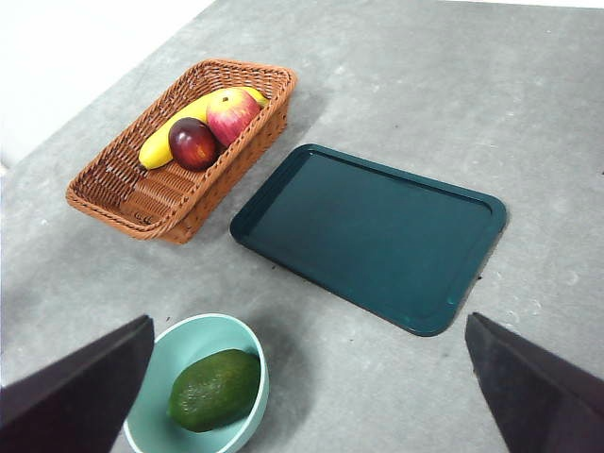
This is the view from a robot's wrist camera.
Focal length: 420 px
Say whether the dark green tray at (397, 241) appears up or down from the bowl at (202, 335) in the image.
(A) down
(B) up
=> B
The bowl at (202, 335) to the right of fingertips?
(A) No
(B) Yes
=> A
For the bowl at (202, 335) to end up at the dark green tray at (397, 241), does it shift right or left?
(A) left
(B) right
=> B
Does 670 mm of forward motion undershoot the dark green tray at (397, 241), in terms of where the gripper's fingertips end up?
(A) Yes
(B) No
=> B
